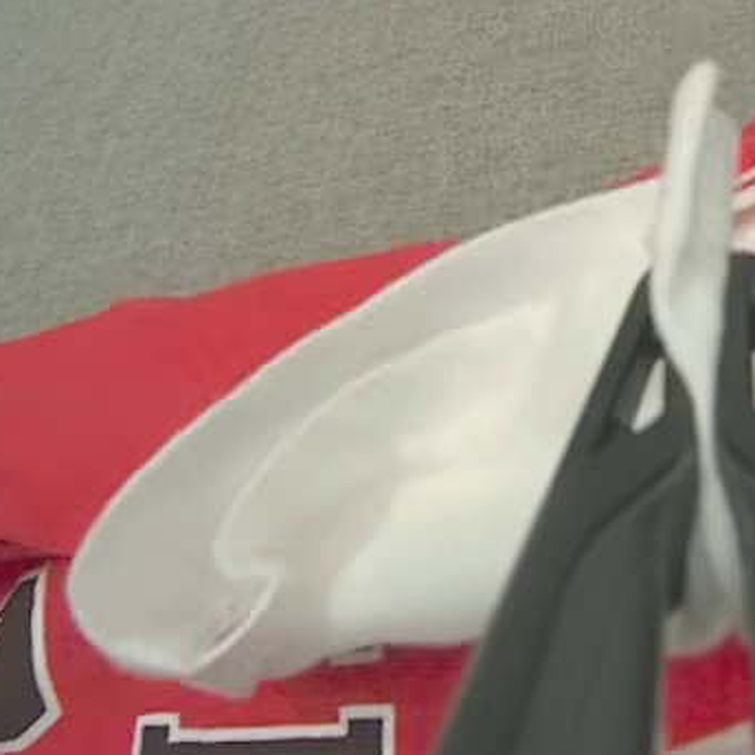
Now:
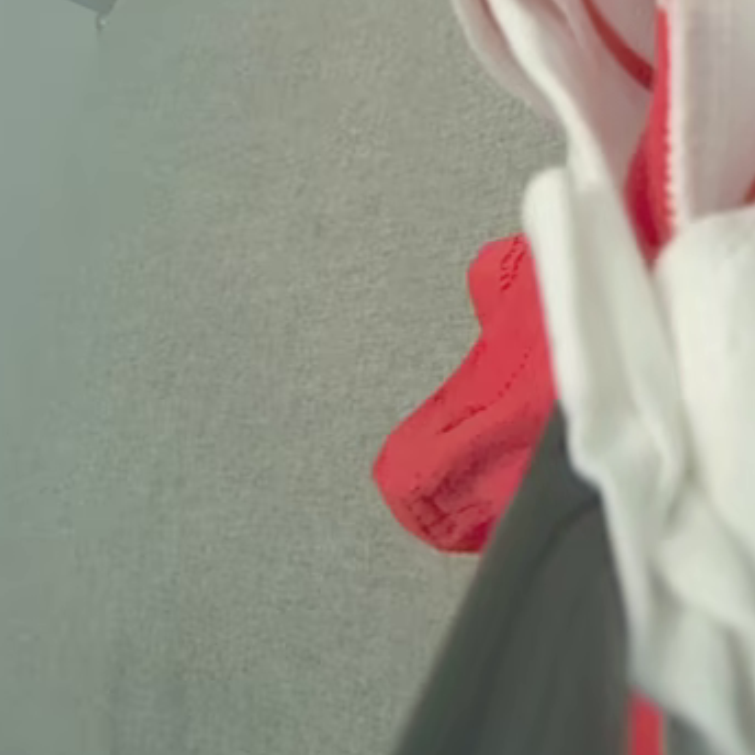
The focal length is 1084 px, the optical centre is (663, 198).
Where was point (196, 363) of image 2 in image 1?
out of view
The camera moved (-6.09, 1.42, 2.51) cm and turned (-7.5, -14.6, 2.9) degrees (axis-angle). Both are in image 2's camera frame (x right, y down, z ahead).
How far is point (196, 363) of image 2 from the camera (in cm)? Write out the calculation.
In image 1: out of view, so can't triangulate
Depth by eye ~ 36.8 cm
